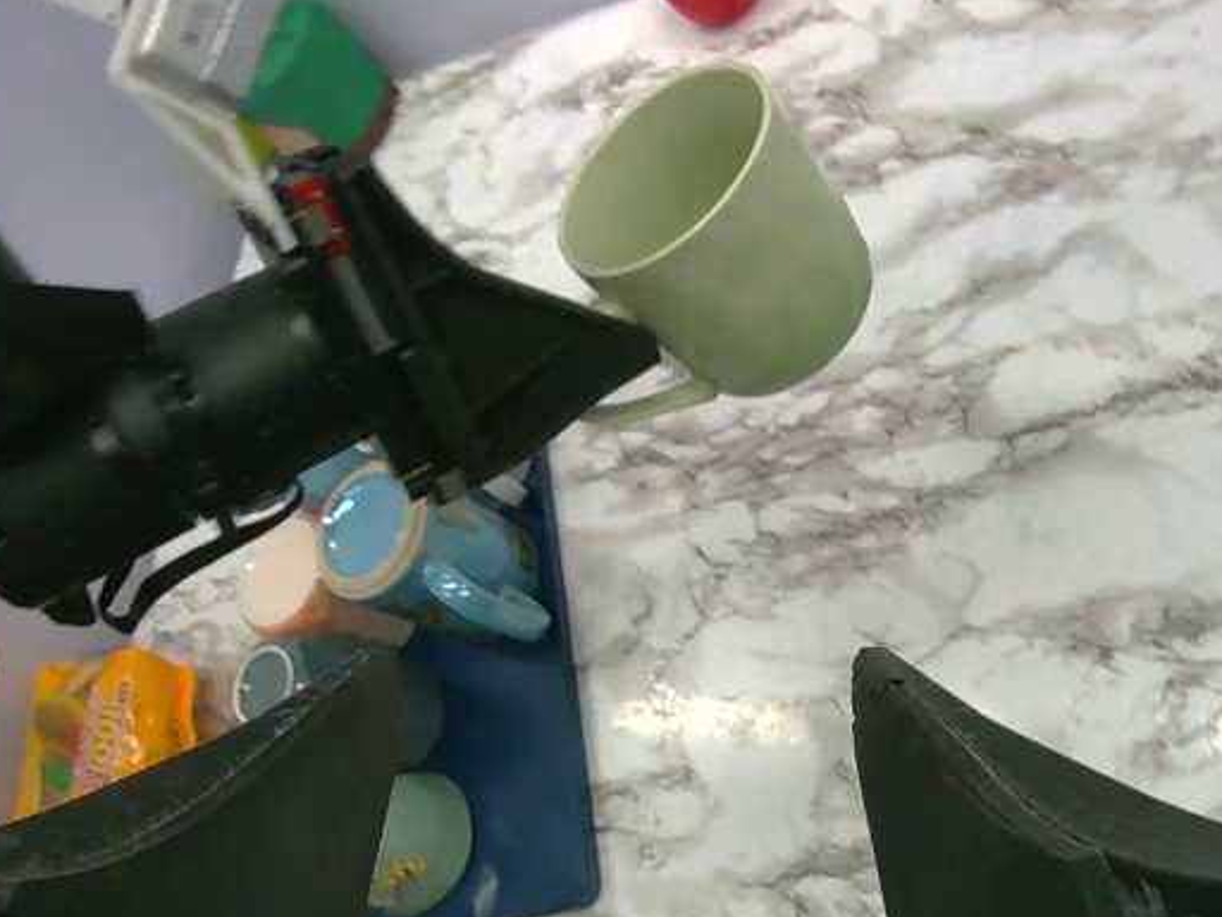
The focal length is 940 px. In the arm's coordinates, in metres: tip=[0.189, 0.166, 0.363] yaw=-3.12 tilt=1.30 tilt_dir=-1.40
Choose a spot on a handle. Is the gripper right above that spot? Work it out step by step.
Handle: at (504, 612)
Where the gripper would land: (1007, 843)
Gap right in the picture ≈ -0.241 m
Gap up in the picture ≈ 0.131 m
Picture right, in the arm's axes = (cos(yaw), sin(yaw)) = (cos(-3.12), sin(-3.12)) = (-1.000, -0.022)
Picture up, in the arm's axes = (-sin(yaw), cos(yaw)) = (0.022, -1.000)
Move = gap right × picture right + gap up × picture up = -0.241 × (-1.000, -0.022) + 0.131 × (0.022, -1.000) = (0.244, -0.126) m
Target = tip + move = (0.189, 0.166) + (0.244, -0.126) = (0.433, 0.040) m
Distance to move = √(0.244² + (-0.126)²) = 0.275 m
Lined up (within 0.02 m)? 0.275 ≥ 0.02, so no
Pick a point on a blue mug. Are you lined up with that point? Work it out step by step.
Blue mug: at (452, 564)
Where the gripper would land: (1007, 843)
Gap right in the picture ≈ -0.263 m
Gap up in the picture ≈ 0.157 m
Picture right, in the arm's axes = (cos(yaw), sin(yaw)) = (cos(-3.12), sin(-3.12)) = (-1.000, -0.022)
Picture up, in the arm's axes = (-sin(yaw), cos(yaw)) = (0.022, -1.000)
Move = gap right × picture right + gap up × picture up = -0.263 × (-1.000, -0.022) + 0.157 × (0.022, -1.000) = (0.266, -0.151) m
Target = tip + move = (0.189, 0.166) + (0.266, -0.151) = (0.455, 0.015) m
Distance to move = √(0.266² + (-0.151)²) = 0.306 m
Lined up (within 0.02 m)? 0.306 ≥ 0.02, so no
